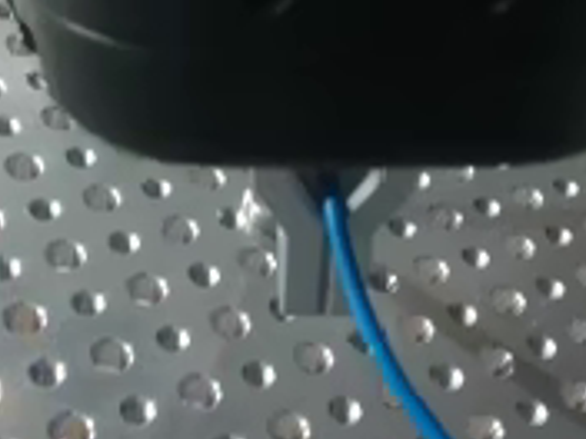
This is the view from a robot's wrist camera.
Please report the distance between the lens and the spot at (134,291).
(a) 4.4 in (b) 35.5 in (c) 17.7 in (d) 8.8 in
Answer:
d
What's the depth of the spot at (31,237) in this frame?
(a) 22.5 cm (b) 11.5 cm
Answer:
a
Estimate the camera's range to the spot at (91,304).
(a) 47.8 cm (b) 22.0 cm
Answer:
b
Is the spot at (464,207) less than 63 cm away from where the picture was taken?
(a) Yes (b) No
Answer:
a
